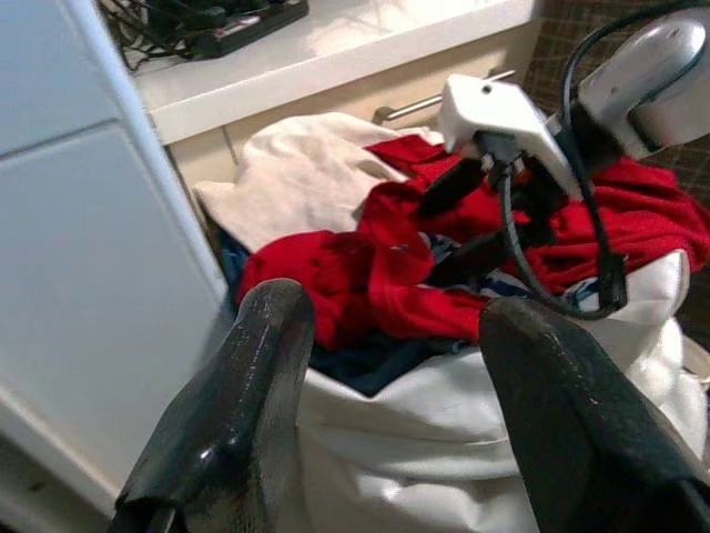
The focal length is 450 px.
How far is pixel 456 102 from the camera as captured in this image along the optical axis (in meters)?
0.246

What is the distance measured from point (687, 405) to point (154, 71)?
25.33 inches

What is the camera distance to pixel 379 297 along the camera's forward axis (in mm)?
284

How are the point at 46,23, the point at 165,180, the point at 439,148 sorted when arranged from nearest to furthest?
1. the point at 46,23
2. the point at 165,180
3. the point at 439,148

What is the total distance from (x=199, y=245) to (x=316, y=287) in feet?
0.274

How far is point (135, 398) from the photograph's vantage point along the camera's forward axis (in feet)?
1.089

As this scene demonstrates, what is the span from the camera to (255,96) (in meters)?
0.513

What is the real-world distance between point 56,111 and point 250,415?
0.224m

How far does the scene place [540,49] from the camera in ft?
1.995

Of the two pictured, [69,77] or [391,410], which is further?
[391,410]

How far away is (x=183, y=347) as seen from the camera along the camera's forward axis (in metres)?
0.334

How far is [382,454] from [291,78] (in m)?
0.422

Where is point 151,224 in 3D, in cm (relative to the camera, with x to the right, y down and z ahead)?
(-12.5, -2.6, 27.0)

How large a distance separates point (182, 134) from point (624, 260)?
0.441 metres

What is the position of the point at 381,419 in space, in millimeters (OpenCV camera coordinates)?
(14, 97, 289)

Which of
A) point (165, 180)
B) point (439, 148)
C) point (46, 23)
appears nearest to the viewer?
point (46, 23)

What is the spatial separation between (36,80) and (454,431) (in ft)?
0.947

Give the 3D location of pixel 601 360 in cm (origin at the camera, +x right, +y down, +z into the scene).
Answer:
(3.8, 1.5, 7.1)

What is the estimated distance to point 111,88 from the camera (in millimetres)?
223

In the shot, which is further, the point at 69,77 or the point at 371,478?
the point at 371,478

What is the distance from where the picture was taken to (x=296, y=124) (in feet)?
1.558

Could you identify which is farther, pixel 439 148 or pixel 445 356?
pixel 439 148

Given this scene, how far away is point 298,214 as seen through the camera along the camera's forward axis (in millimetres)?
371
